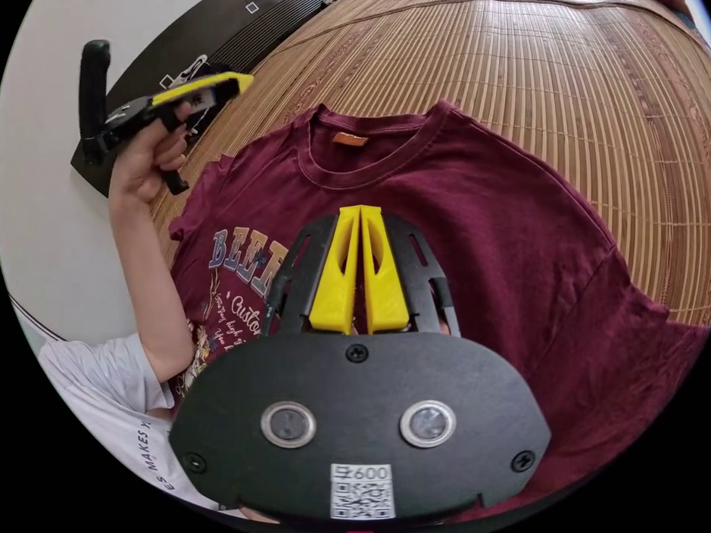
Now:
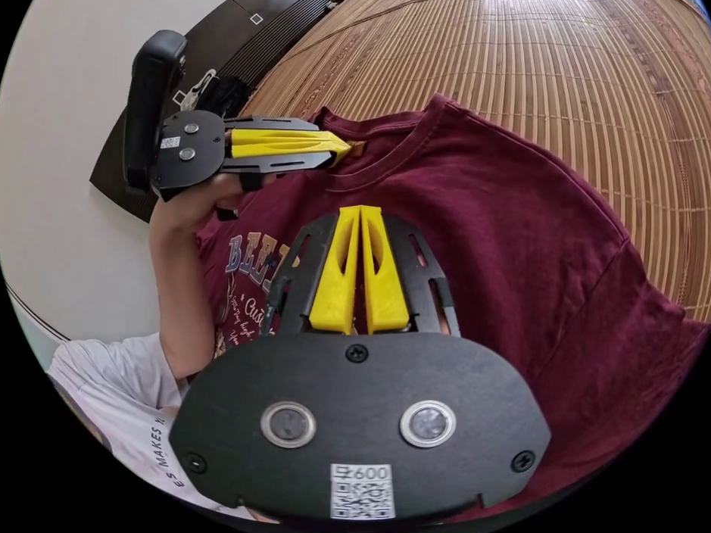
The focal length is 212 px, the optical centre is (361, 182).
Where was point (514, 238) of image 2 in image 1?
[512, 242]
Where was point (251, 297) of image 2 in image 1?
[238, 294]
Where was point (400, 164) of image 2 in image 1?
[402, 166]
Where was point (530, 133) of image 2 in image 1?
[528, 145]
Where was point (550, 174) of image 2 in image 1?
[547, 184]
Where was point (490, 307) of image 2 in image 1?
[490, 306]
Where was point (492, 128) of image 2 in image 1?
[494, 137]
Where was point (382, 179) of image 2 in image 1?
[383, 179]
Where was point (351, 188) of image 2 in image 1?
[350, 186]
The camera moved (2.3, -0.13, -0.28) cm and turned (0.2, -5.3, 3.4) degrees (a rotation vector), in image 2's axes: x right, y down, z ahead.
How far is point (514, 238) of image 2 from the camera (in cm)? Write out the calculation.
Same point in image 1: (512, 242)
Lens distortion: too large to triangulate
Depth by eye: about 14.0 cm
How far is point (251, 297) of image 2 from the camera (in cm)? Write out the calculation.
Same point in image 1: (238, 294)
Lens distortion: too large to triangulate
Depth by eye: about 27.2 cm
